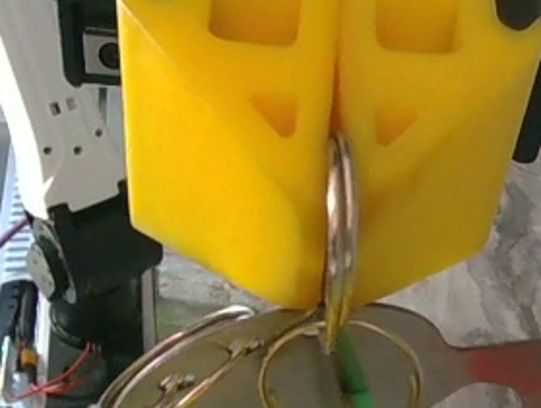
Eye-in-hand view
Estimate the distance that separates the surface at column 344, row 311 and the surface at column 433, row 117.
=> 23mm
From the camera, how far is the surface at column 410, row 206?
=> 80mm
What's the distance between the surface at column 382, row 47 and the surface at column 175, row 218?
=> 33mm
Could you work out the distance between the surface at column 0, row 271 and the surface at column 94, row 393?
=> 152mm
